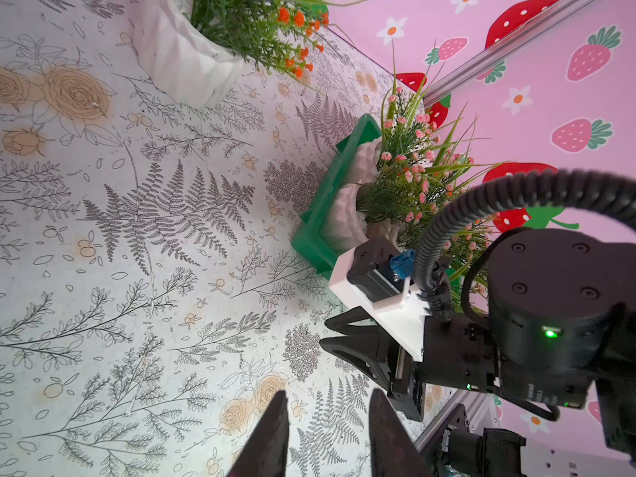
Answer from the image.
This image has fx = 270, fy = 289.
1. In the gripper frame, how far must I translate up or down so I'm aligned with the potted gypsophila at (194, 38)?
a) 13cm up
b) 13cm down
a
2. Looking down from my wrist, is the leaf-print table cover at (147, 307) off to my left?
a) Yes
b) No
a
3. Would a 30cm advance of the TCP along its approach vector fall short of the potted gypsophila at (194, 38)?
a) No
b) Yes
a
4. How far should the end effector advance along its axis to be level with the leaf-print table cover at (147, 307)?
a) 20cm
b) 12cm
b
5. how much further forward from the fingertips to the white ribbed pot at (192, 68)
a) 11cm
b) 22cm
b
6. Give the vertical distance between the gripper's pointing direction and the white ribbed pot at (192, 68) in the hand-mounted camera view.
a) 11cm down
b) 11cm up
b
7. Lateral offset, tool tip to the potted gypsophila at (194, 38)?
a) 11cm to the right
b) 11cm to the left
b
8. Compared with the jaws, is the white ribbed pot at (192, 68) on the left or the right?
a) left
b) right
a
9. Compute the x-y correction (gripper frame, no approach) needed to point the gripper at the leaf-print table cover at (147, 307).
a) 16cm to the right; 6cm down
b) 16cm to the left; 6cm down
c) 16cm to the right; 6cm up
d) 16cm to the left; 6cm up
b
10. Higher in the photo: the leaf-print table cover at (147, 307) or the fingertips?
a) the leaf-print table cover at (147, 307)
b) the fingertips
a
